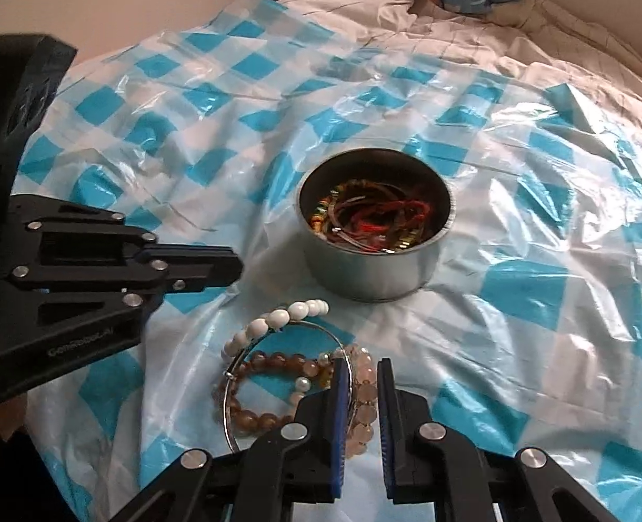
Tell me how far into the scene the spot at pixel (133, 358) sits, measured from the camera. 0.180 metres
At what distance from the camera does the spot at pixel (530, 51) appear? 0.482 metres
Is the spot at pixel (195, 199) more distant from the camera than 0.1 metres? yes
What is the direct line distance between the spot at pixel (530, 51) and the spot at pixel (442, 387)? 0.728 metres
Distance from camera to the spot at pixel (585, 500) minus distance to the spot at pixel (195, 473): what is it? -0.024 metres
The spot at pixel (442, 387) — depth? 0.154 metres
